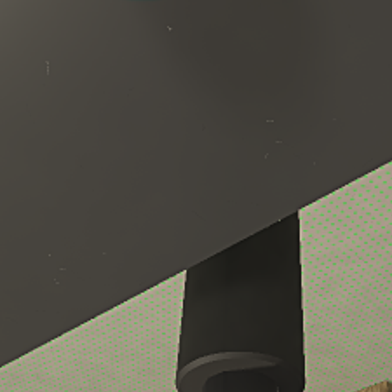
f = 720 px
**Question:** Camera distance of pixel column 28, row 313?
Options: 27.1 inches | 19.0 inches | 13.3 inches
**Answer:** 19.0 inches

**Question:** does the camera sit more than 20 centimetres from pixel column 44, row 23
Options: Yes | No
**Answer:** Yes

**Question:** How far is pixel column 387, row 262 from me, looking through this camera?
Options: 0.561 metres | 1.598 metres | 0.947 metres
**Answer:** 1.598 metres

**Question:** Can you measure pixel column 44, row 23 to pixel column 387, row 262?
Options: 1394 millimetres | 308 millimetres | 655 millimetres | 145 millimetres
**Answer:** 1394 millimetres

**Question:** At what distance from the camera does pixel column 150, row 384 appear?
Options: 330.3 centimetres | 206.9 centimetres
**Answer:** 206.9 centimetres

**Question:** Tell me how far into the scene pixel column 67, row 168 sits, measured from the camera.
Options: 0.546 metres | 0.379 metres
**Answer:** 0.379 metres

